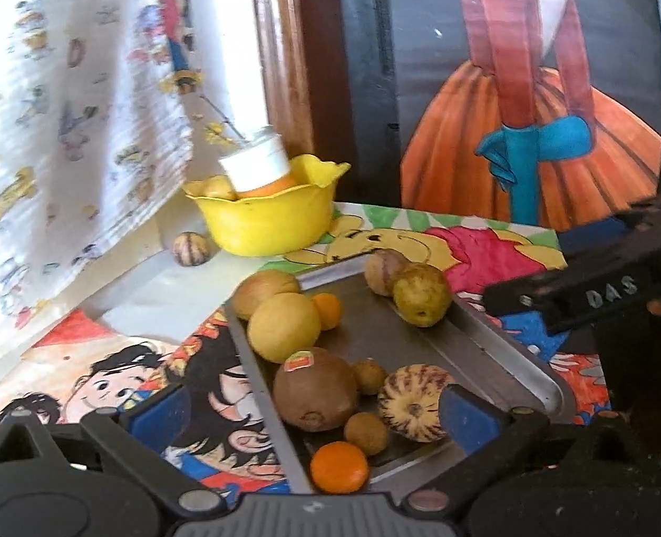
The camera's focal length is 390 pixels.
Of the point at (470, 404) and the point at (531, 353), which one is farther from the camera? point at (531, 353)
What depth does the camera see the point at (263, 1) at? Answer in cm. Digits only. 51.1
How far from the camera would you say the point at (251, 233) is? Answer in cm. Digits only. 46.4
What is the distance between the camera and the point at (444, 305)? Answer in cm. Digits only. 32.6
closer to camera: the point at (63, 148) or the point at (473, 431)? point at (473, 431)
